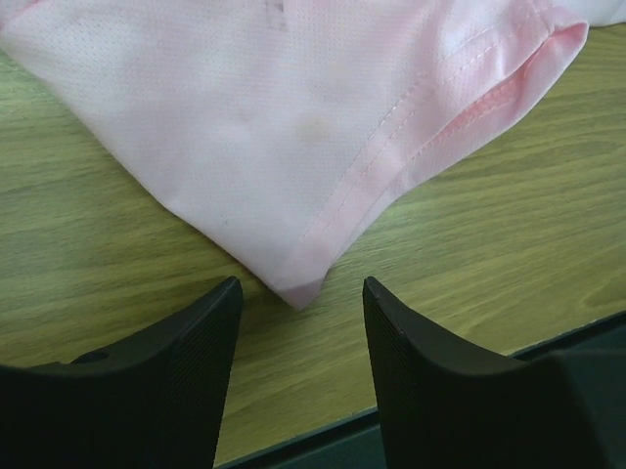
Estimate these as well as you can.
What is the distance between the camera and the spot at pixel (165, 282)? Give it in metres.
0.142 metres
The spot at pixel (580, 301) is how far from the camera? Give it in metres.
0.239 metres
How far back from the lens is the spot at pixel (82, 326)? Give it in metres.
0.135 metres
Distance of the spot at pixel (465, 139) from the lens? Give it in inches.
6.1 inches
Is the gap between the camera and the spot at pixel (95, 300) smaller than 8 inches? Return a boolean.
True
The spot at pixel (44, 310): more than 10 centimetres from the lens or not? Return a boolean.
True
